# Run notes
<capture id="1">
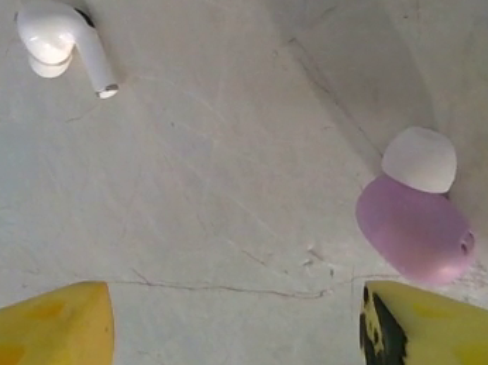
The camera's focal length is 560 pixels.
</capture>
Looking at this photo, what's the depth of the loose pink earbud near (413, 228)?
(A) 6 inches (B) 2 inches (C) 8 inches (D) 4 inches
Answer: (D)
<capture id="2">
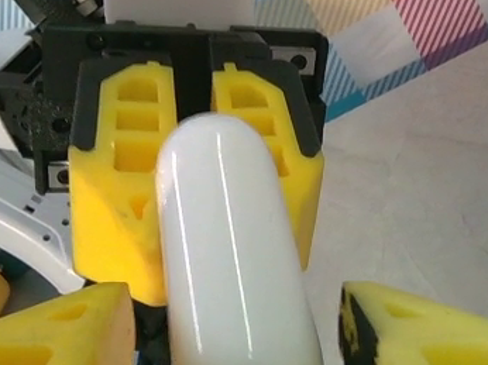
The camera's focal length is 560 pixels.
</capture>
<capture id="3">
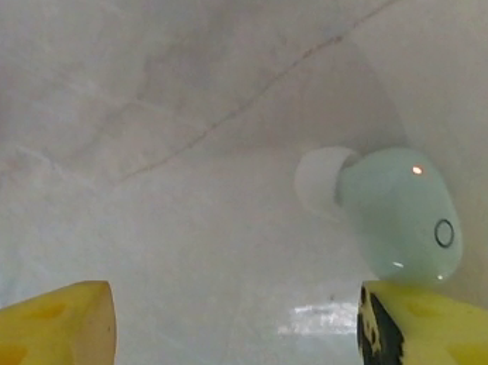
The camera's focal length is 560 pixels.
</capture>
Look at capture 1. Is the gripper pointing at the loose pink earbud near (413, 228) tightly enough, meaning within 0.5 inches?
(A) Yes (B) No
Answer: (B)
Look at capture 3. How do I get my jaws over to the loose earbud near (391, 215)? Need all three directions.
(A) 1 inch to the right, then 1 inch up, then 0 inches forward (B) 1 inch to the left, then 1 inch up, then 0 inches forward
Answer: (A)
